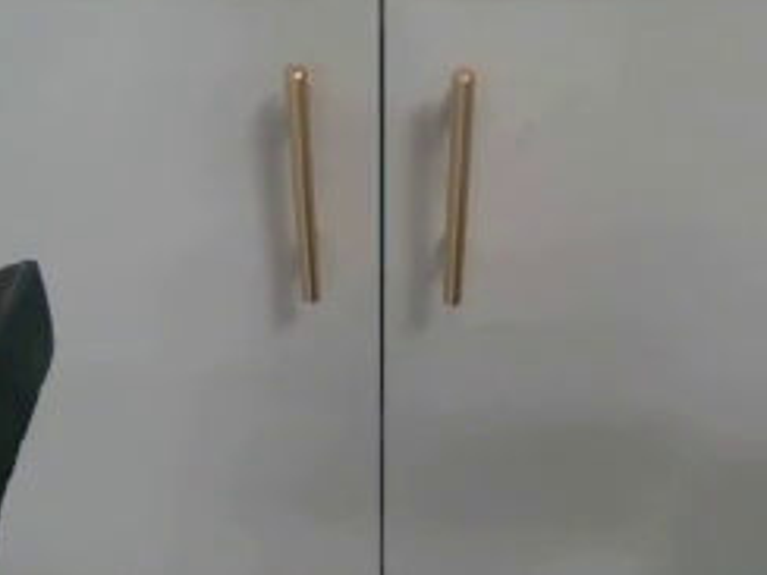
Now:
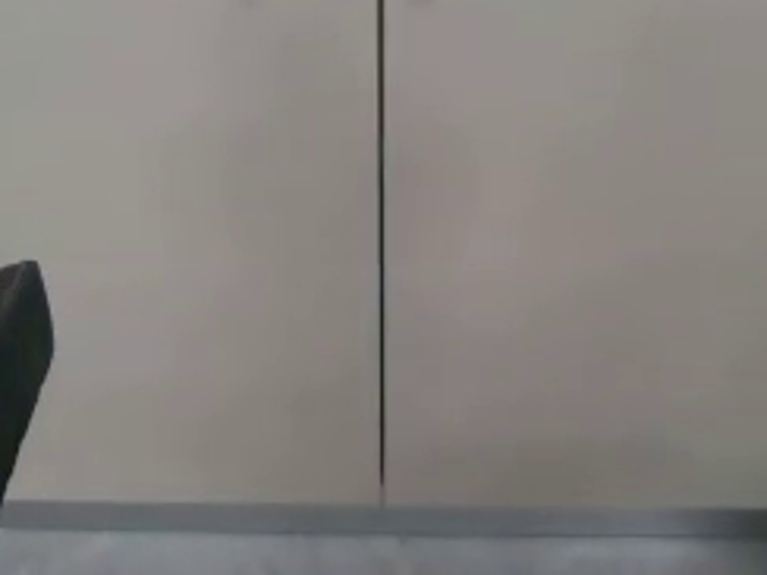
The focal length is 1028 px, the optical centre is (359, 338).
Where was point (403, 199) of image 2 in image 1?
[399, 454]
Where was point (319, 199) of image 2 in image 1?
[332, 454]
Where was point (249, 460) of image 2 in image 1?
out of view
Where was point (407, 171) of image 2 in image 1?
[401, 437]
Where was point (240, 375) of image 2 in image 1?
[266, 565]
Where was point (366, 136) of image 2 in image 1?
[369, 416]
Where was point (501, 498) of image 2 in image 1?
out of view
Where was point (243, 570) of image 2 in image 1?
out of view
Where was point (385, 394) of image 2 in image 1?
out of view
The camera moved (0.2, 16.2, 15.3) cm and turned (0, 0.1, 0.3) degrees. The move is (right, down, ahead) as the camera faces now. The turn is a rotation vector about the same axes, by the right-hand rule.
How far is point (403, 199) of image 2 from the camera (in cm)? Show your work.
Match in image 1: (399, 454)
Lens distortion: small
Without the rotation = (399, 454) rotated by (0, -0.1, -0.3) degrees = (398, 454)
Shift in y = 454 - 199 = 255 px
Pixels from centre = 454 - 338 = 116 px
Depth = (focal length · move down - pixels from centre · move ahead) / shift = (1028 · 16.2 - 116 · 15.3) / 255 = (16653.6 - 1774.8) / 255 = 14878.8 / 255 = 58.3 cm
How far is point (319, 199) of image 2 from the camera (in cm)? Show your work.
Match in image 1: (332, 454)
Lens distortion: small
Without the rotation = (332, 454) rotated by (0, -0.1, -0.3) degrees = (331, 454)
Shift in y = 454 - 199 = 255 px
Pixels from centre = 454 - 338 = 116 px
Depth = (focal length · move down - pixels from centre · move ahead) / shift = (1028 · 16.2 - 116 · 15.3) / 255 = (16653.6 - 1774.8) / 255 = 14878.8 / 255 = 58.3 cm
